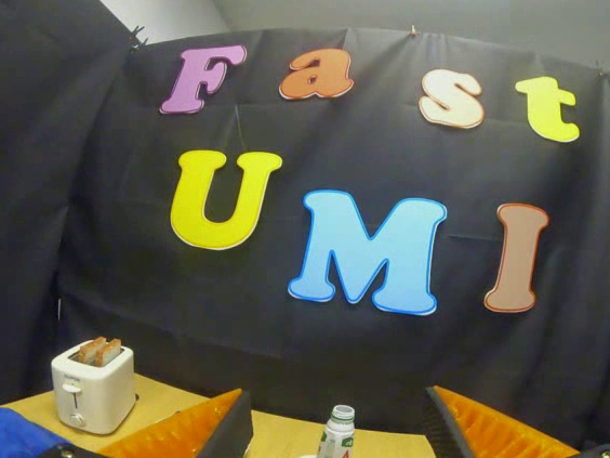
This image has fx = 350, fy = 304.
the depth at pixel (572,392) in m?
Answer: 0.612
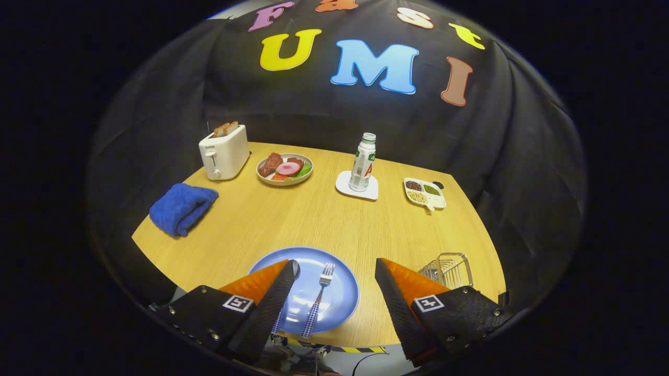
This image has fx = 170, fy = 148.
the depth at pixel (344,265) in m?
Answer: 0.293
